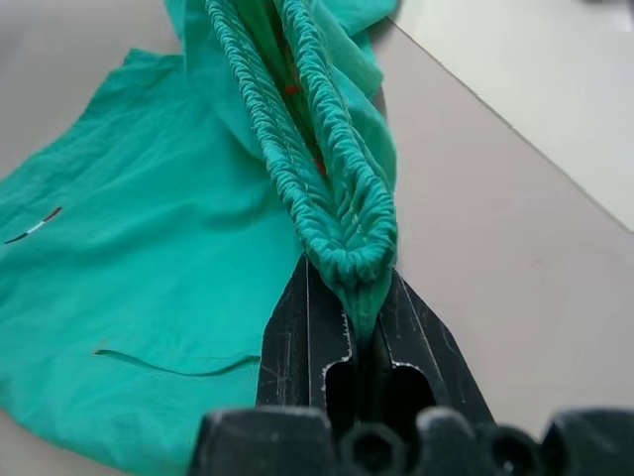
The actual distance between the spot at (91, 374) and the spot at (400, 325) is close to 7.2 in.
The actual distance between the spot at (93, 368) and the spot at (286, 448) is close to 7.2 in.
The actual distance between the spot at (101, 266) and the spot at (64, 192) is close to 2.5 in.
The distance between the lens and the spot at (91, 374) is 7.4 in.
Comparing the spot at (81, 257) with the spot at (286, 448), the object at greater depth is the spot at (81, 257).
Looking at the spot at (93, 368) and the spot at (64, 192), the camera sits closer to the spot at (93, 368).
